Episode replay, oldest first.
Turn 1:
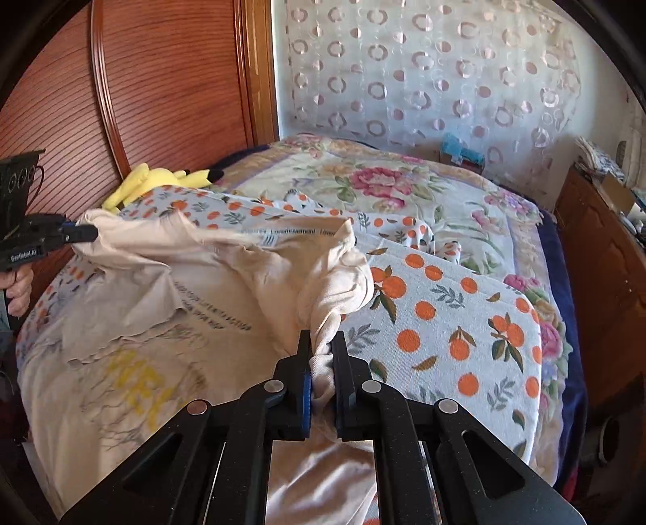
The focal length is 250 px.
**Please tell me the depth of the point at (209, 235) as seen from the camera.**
It's 22.1 cm away.

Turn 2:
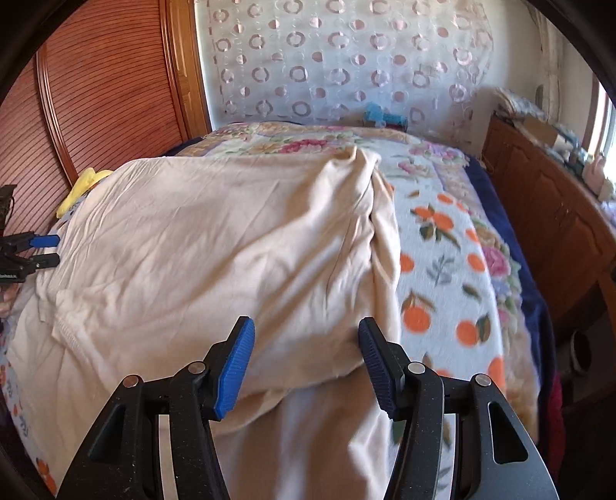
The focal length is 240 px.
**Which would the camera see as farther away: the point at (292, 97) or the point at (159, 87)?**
The point at (292, 97) sits farther back.

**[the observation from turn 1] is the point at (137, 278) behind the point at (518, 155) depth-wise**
No

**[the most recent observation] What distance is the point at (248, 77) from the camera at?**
It's about 142.3 cm away.

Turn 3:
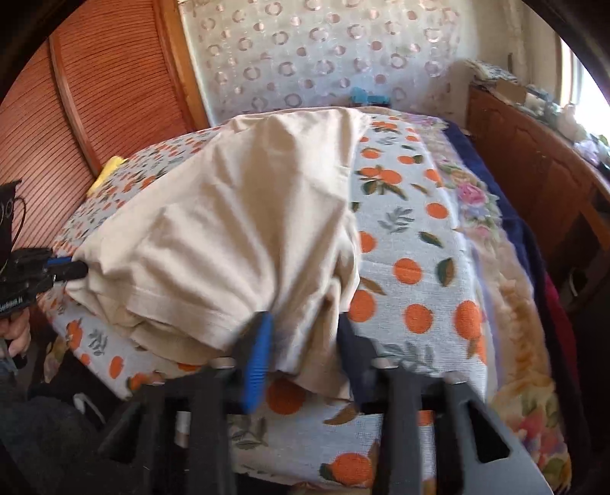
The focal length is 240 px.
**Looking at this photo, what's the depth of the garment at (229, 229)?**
Maybe 14.3 cm.

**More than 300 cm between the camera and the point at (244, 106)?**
No

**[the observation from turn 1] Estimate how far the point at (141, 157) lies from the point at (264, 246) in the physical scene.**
approx 84.2 cm

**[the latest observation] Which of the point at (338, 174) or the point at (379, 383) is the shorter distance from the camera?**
Closer: the point at (379, 383)

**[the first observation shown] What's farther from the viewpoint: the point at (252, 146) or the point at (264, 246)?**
The point at (252, 146) is the more distant one.

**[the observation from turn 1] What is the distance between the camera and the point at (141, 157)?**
Its depth is about 65.6 cm.

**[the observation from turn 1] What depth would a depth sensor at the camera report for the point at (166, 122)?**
That's 67.5 cm.

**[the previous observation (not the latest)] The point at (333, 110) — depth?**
It's 151.6 cm away.

